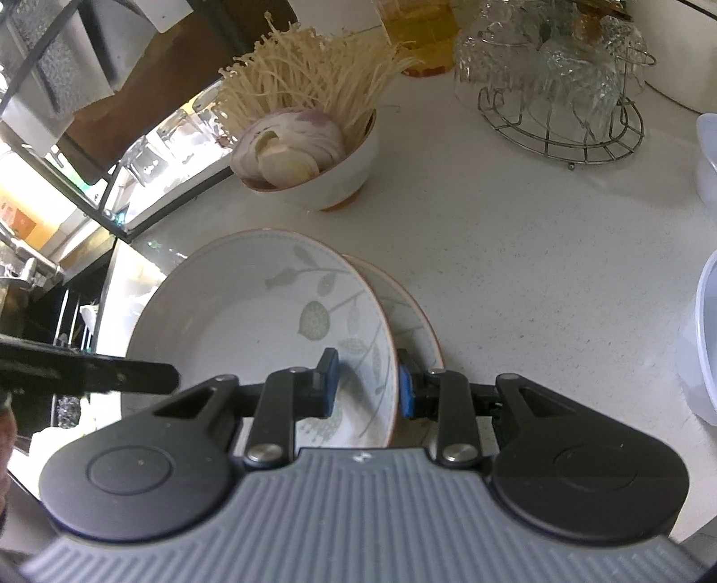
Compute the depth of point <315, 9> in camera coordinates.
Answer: From the lens, point <315, 9> is about 0.318 meters away.
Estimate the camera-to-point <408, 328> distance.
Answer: The estimated depth of point <408, 328> from the camera is 0.146 meters.
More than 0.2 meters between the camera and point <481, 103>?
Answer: yes
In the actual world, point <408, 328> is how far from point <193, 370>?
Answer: Point <408, 328> and point <193, 370> sit about 0.131 meters from each other.
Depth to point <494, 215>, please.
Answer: The distance from the camera to point <494, 215> is 0.222 meters.
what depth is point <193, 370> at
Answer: The estimated depth of point <193, 370> from the camera is 0.176 meters.
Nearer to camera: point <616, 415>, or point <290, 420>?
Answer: Of point <616, 415> and point <290, 420>, nearest the camera position is point <290, 420>.
